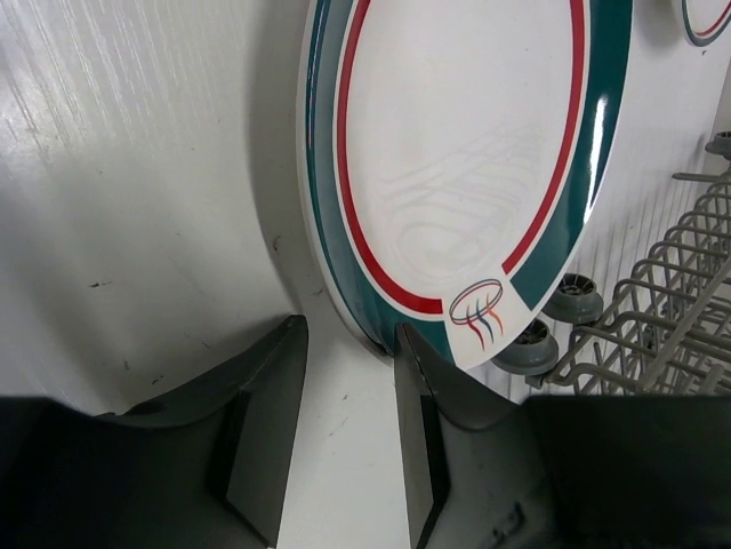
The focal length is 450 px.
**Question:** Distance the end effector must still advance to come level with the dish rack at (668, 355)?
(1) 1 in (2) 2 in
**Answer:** 1

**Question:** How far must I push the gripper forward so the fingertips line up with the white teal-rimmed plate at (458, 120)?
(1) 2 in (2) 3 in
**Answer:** 2

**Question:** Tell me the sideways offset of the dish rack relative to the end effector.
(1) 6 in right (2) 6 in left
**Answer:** 1

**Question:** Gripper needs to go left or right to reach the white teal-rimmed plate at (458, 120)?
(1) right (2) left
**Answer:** 1

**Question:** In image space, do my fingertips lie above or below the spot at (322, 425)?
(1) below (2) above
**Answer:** 2

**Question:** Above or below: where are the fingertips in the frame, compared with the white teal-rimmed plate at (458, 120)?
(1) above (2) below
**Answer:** 2

